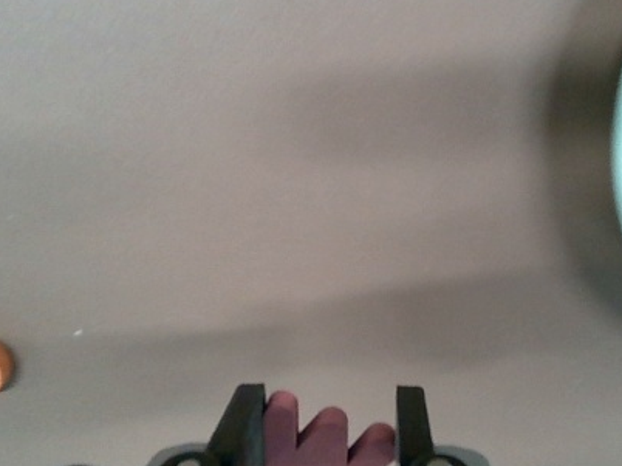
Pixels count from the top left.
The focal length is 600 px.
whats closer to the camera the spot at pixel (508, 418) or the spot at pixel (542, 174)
spot at pixel (542, 174)
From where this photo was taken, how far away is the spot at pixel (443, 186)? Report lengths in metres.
0.211
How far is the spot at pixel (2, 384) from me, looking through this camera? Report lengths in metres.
0.240
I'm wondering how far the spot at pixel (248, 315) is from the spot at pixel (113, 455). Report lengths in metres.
0.086
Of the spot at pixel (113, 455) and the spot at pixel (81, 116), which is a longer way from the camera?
spot at pixel (113, 455)
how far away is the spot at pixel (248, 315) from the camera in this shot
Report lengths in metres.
0.232
